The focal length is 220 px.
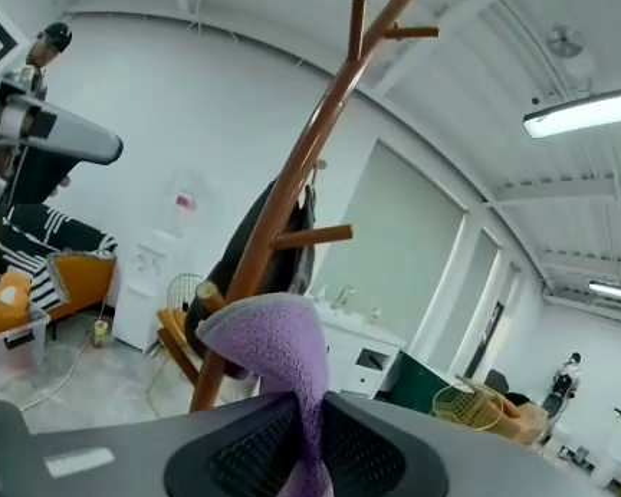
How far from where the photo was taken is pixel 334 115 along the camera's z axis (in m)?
0.27

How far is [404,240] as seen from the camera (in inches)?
81.76

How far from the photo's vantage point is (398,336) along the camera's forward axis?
83.03 inches

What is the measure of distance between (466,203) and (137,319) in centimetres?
335.8

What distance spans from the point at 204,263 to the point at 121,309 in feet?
2.24

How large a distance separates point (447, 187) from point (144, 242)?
2824 millimetres

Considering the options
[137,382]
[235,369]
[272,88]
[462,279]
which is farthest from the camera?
[462,279]

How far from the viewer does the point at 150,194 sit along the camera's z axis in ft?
4.79

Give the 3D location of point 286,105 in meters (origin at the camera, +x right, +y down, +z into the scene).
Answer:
(-0.199, -1.218, 1.727)

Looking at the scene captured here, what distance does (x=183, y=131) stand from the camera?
1.51 meters

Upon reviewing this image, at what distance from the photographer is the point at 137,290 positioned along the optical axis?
119.5 centimetres

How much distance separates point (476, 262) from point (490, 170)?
1187 mm

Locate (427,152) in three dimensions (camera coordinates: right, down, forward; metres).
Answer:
(1.219, -1.048, 2.107)

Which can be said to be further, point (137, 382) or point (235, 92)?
point (235, 92)

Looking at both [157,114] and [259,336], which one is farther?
[157,114]

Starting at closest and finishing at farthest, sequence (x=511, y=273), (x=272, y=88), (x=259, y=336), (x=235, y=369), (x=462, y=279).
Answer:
(x=259, y=336)
(x=235, y=369)
(x=272, y=88)
(x=462, y=279)
(x=511, y=273)

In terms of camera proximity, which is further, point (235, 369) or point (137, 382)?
point (137, 382)

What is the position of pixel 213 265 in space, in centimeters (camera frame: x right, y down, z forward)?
(-74.1, 11.1, 158.4)

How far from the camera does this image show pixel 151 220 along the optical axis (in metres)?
1.34

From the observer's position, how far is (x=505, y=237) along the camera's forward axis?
2506mm

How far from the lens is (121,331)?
1147mm

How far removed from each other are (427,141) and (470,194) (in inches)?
33.65

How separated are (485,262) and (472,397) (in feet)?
5.86
